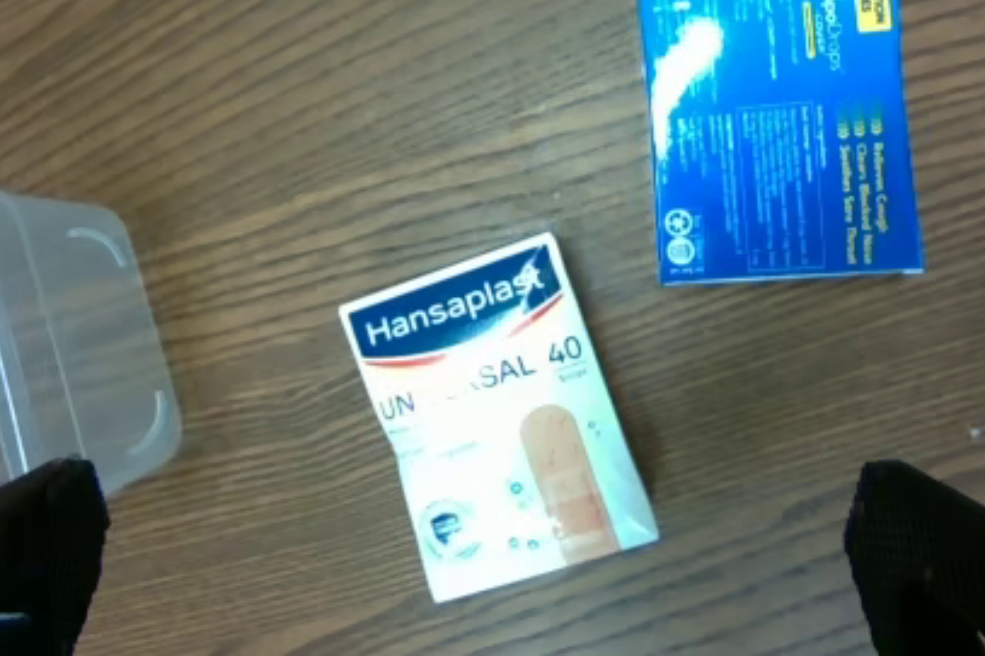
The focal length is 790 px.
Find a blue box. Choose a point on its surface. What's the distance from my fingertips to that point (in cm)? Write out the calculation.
Where the fingertips would meet: at (463, 505), depth ~ 9.5 cm
Blue box: at (787, 204), depth ~ 25.4 cm
Ahead = object depth - fingertip depth = 25.4 - 9.5 = 15.9 cm
Right of the fingertips ~ 10.5 cm
Down from the fingertips ~ -3.9 cm
Straight-line distance = sqrt(ahead**2 + right**2 + down**2) = sqrt(15.9**2 + 10.5**2 + (-3.9)**2) = 19.4 cm
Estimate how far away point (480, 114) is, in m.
0.306
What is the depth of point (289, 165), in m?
0.321
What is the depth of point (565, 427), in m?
0.258
